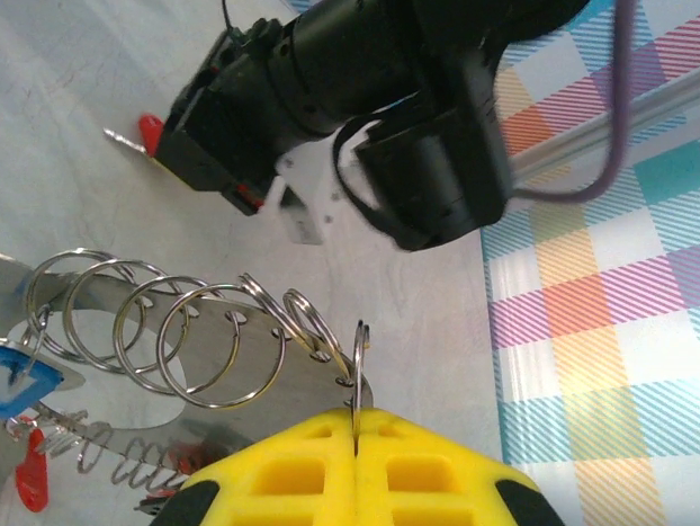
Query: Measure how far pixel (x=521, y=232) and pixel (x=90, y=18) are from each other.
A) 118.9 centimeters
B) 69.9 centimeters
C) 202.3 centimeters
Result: B
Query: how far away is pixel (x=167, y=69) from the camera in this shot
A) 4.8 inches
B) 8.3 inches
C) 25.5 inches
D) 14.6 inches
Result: D
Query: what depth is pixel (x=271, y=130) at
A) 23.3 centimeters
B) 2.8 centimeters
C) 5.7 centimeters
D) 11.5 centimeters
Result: A
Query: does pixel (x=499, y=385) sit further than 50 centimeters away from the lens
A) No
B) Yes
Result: B
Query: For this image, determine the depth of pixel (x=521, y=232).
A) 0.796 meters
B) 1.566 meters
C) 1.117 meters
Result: A
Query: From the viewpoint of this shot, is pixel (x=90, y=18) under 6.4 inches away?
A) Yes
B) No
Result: B
